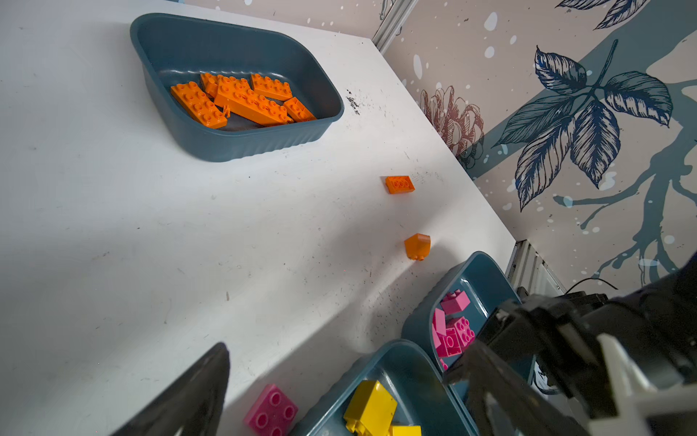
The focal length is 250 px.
Q: alignment move for the orange brick at (x=298, y=112)? Use m. A rough figure will do.
A: About 0.07 m left and 0.04 m up.
Q: I'm trying to aim at the pink lego at (x=269, y=416) — tell me the sideways and up/down shift. Use m. A rough figure will do.
A: 0.06 m left and 0.15 m down to line up with the pink lego at (x=269, y=416).
Q: How far past the fingertips, in the pointing direction, is the orange brick at (x=298, y=112)? Use m. A rough figure will do.
A: Something like 0.37 m.
Q: Determine whether the oblong orange lego at (x=400, y=185) or the small pink brick at (x=441, y=320) is closer to the gripper's fingertip.
A: It's the small pink brick.
Q: How much reach is still needed along the approach axis to get level with the pink lego at (x=269, y=416)? Use m. A rough figure will do.
A: Around 0.05 m to go.
